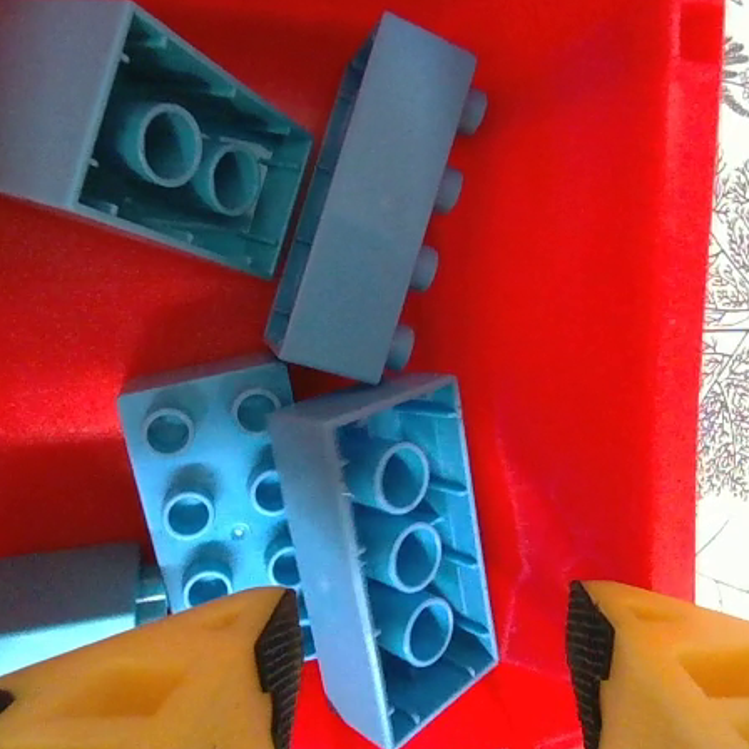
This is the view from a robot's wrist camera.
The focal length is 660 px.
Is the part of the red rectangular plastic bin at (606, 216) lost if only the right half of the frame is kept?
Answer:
no
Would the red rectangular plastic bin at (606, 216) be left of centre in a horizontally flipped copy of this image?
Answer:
yes
